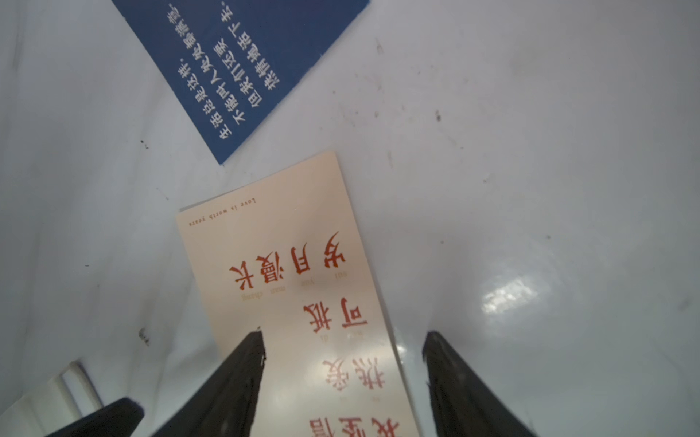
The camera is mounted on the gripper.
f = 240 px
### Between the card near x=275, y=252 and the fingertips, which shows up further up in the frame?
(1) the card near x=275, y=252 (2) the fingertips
1

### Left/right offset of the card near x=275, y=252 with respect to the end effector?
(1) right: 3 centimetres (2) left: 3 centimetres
2

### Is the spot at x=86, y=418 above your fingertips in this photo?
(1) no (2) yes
1

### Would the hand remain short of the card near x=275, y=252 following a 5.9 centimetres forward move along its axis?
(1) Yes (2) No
2

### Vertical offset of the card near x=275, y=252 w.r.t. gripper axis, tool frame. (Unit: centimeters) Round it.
up: 2 centimetres

